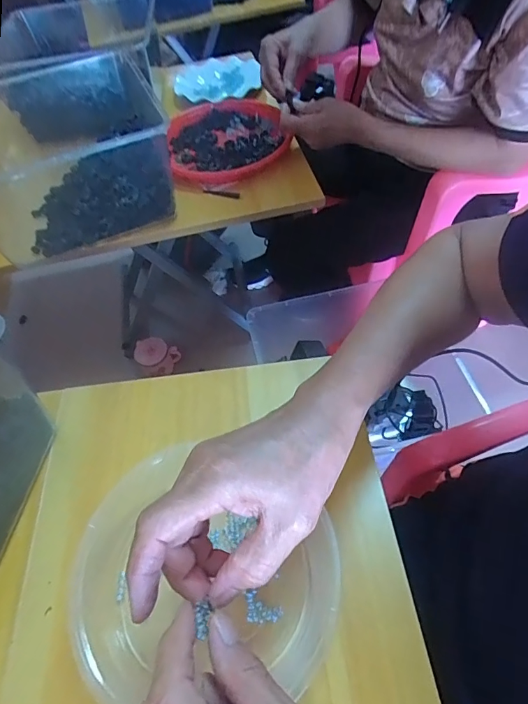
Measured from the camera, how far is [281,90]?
692mm

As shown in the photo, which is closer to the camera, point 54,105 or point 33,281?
point 54,105

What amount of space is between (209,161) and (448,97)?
1.256 ft

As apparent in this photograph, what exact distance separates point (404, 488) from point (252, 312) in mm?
384

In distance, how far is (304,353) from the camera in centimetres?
78.5

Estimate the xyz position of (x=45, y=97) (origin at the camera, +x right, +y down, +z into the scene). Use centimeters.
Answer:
(-39.3, -45.8, 77.2)

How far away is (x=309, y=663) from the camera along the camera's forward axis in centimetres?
30.0

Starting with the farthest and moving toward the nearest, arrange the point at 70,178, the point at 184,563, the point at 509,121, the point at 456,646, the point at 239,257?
the point at 239,257 > the point at 70,178 > the point at 509,121 > the point at 456,646 > the point at 184,563

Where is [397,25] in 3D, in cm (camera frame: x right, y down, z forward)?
(21.8, -53.6, 70.3)

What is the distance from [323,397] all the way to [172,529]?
0.358 feet

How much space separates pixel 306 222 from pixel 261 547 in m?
0.741

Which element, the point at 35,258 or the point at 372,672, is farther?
the point at 35,258

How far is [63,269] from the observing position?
1.199 meters

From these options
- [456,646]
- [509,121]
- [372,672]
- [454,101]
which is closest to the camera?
[372,672]

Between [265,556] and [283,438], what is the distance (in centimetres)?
6.1

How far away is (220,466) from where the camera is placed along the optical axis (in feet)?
0.715

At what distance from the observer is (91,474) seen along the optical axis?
39.5 centimetres

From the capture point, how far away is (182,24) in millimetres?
1392

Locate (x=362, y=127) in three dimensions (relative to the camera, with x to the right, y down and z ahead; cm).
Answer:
(15.4, -35.1, 67.1)

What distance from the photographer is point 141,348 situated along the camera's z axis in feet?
3.346

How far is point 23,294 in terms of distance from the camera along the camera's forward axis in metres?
1.225

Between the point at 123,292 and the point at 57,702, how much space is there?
3.573 ft

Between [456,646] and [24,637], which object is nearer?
[24,637]
